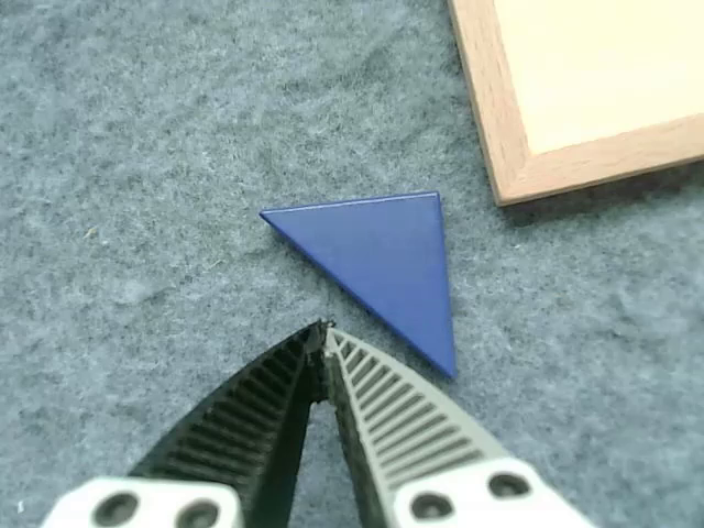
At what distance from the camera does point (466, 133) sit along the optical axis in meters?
0.130

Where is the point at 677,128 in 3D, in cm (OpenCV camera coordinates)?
(7.4, -3.1, 11.4)

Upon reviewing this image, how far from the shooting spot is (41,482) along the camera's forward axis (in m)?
0.146

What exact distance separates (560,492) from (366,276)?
0.069 meters

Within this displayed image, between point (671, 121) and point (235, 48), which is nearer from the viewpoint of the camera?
point (671, 121)

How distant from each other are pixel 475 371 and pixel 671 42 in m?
0.093

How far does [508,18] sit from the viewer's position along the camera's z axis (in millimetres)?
127

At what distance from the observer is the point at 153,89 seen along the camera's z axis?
14.6cm

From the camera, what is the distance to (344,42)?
13.7 cm

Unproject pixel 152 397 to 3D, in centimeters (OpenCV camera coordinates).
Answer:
(-5.6, 3.7, 14.0)

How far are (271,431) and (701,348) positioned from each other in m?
0.101

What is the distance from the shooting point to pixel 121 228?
0.476 ft

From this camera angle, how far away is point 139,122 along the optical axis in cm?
14.6

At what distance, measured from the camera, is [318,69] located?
0.138 meters

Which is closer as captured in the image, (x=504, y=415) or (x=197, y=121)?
(x=504, y=415)

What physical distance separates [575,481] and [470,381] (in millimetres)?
33

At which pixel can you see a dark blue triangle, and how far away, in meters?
(385, 259), 0.122 meters

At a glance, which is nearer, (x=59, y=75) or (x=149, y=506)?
(x=149, y=506)
